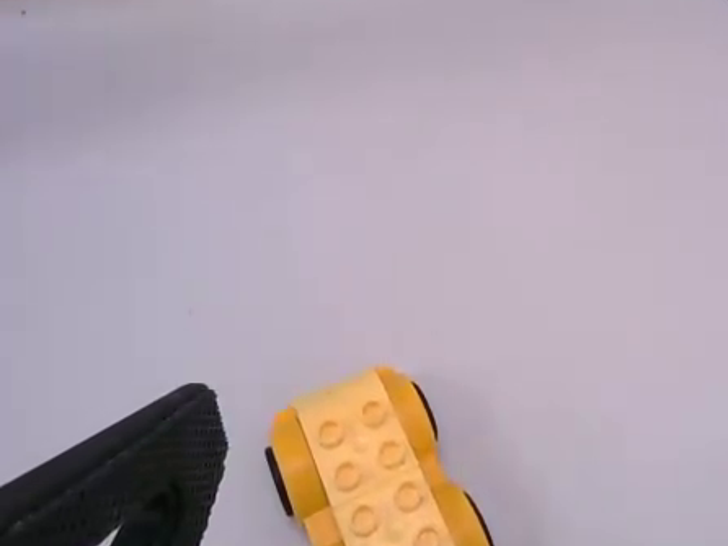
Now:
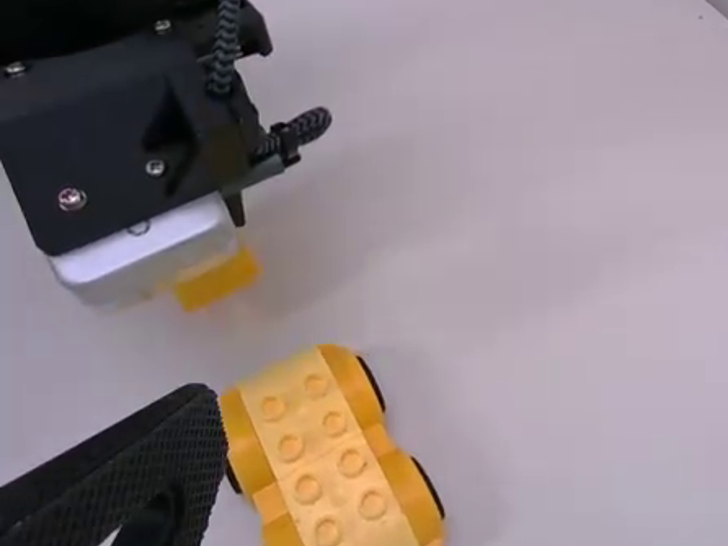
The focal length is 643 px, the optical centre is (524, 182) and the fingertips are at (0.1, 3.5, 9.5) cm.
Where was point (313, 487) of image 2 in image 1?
[370, 520]
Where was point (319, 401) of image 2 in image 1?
[377, 430]
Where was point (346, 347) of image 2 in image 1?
[403, 373]
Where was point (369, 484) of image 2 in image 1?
[425, 521]
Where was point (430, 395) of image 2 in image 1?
[480, 425]
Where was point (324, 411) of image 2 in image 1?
[381, 440]
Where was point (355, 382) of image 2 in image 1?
[410, 409]
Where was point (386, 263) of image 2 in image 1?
[437, 286]
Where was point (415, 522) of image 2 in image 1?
out of view
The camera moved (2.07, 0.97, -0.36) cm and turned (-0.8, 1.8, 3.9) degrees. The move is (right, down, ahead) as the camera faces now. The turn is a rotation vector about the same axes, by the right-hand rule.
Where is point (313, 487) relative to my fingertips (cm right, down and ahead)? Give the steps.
Match in image 1: (370, 520)
Lens distortion: small
Corrected for the turn = (370, 520) rotated by (0.8, -1.8, -3.9) degrees = (373, 521)
Shift in x = 373 - 313 = 60 px
Pixels from centre = 373 - 524 = -151 px
Depth = (focal length × move right - pixels from centre × move ahead) / shift = (643 × 2.07 - (-151) × (-0.36)) / 60 = (1331.01 - 54.36) / 60 = 1276.65 / 60 = 21.3 cm
Right of the camera ≈ -7.1 cm
Down from the camera ≈ 10.3 cm
Offset = (right, down, depth) - fingertips = (-7.1, 10.3, 21.3) - (0.1, 3.5, 9.5) = (-7.2, 6.8, 11.8) cm
Between the fingers? no
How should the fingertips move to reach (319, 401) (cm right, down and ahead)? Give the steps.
Match in image 1: (377, 430)
Lens distortion: small
Corrected for the turn = (377, 430) rotated by (0.8, -1.8, -3.9) degrees = (373, 432)
Shift in x = 373 - 319 = 54 px
Pixels from centre = 373 - 524 = -151 px
Depth = (focal length × move right - pixels from centre × move ahead) / shift = (643 × 2.07 - (-151) × (-0.36)) / 54 = (1331.01 - 54.36) / 54 = 1276.65 / 54 = 23.6 cm
Right of the camera = (x - centre x) × depth / focal length = (319 - 524) × 23.6 / 643 = -7.5 cm
Down from the camera = (y - centre y) × depth / focal length = (401 - 182) × 23.6 / 643 = 8.0 cm
Offset = (right, down, depth) - fingertips = (-7.5, 8.0, 23.6) - (0.1, 3.5, 9.5) = (-7.6, 4.5, 14.1) cm
Between the fingers? no
